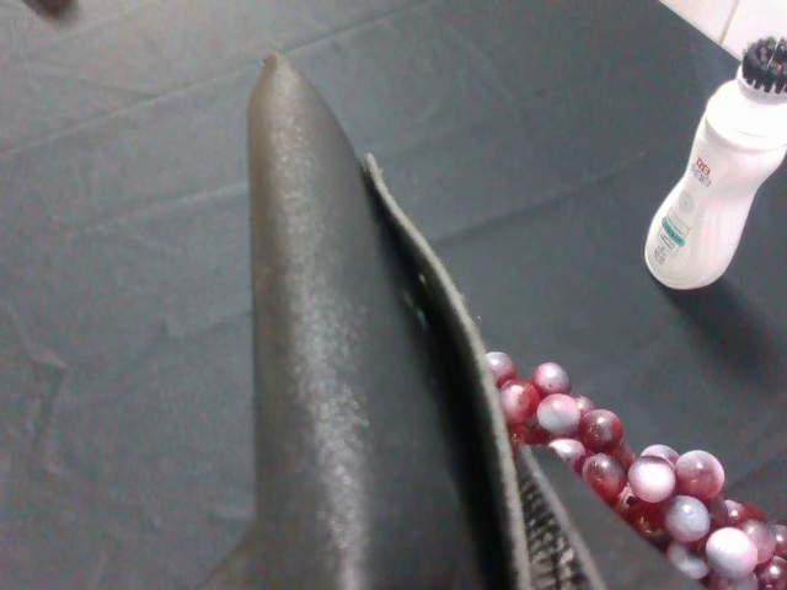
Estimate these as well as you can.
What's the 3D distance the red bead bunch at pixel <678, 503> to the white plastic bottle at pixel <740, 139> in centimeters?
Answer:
The actual distance between the red bead bunch at pixel <678, 503> and the white plastic bottle at pixel <740, 139> is close to 16.5cm.
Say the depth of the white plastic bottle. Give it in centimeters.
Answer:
From the viewpoint of this photo, the white plastic bottle is 34.2cm away.
